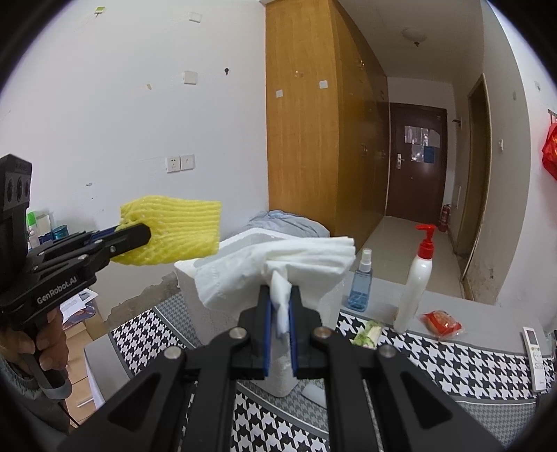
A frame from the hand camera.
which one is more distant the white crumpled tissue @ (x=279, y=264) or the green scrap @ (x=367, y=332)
green scrap
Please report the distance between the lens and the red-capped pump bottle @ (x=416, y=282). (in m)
0.280
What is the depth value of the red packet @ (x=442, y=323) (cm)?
28.5
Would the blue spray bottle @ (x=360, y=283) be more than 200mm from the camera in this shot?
Yes
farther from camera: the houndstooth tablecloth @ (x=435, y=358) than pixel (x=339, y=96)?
No
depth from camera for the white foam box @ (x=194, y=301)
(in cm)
24.8
